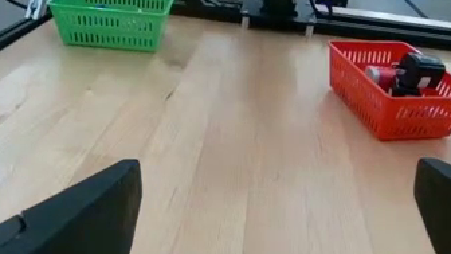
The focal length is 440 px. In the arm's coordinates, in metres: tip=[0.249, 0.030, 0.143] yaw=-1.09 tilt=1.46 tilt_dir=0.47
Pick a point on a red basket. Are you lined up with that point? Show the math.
Red basket: at (403, 86)
Spot straight below the gripper: below the image
Error right in the image ≈ 0.175 m
Error up in the image ≈ 0.345 m
Image right, in the arm's axes = (cos(yaw), sin(yaw)) = (cos(-1.09), sin(-1.09)) = (0.462, -0.887)
Image up, in the arm's axes = (-sin(yaw), cos(yaw)) = (0.887, 0.462)
Move = error right × image right + error up × image up = 0.175 × (0.462, -0.887) + 0.345 × (0.887, 0.462) = (0.387, 0.004) m
Target = tip + move = (0.249, 0.030) + (0.387, 0.004) = (0.636, 0.034) m
Distance to move = √(0.387² + 0.004²) = 0.387 m
Lined up (within 0.02 m)? 0.387 ≥ 0.02, so no
